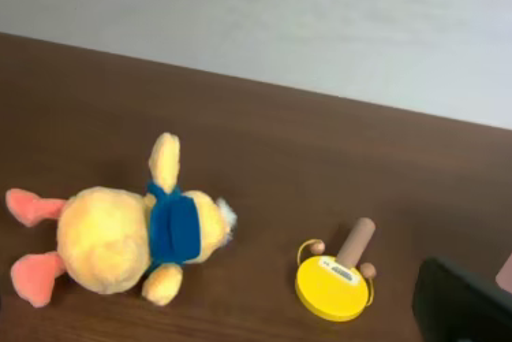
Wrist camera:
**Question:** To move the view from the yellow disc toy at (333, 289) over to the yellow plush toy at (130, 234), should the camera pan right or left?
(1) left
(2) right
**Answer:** (1)

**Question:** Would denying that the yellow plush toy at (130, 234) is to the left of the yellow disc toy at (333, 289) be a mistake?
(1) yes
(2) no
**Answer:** (1)

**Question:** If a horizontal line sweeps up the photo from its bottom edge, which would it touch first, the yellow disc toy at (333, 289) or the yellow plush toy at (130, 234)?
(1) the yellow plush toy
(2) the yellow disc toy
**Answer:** (2)

